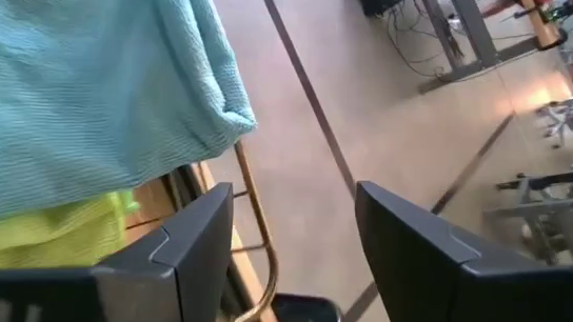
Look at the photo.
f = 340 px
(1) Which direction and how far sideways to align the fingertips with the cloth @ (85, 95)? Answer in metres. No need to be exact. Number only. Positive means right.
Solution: -0.10
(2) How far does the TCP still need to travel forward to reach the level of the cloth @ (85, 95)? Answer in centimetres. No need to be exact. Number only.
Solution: 7
